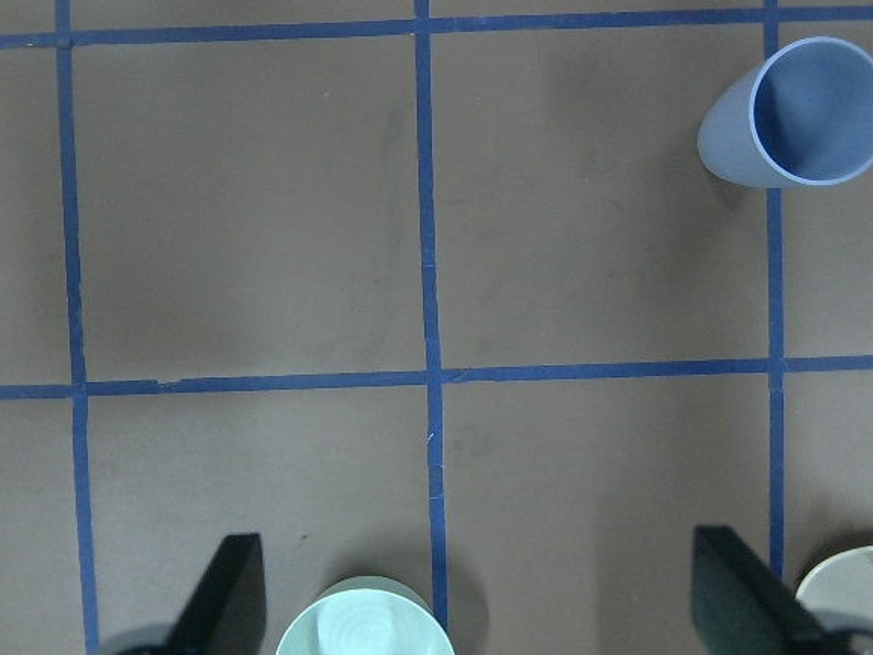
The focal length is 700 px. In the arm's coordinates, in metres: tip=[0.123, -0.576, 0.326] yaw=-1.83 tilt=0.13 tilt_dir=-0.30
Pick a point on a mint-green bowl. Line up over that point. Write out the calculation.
Mint-green bowl: at (366, 622)
Spot straight below the gripper: (439, 382)
Offset right in the image ≈ -0.054 m
Offset up in the image ≈ -0.168 m
Image right, in the arm's axes = (cos(yaw), sin(yaw)) = (cos(-1.83), sin(-1.83)) = (-0.256, -0.967)
Image up, in the arm's axes = (-sin(yaw), cos(yaw)) = (0.967, -0.256)
Move = offset right × image right + offset up × image up = -0.054 × (-0.256, -0.967) + (-0.168) × (0.967, -0.256) = (-0.149, 0.095) m
Goal = tip + move = (0.123, -0.576) + (-0.149, 0.095) = (-0.026, -0.481) m
Length of the move = √((-0.149)² + 0.095²) = 0.177 m
Lined up before the move (within 0.02 m)? 0.177 ≥ 0.02, so no
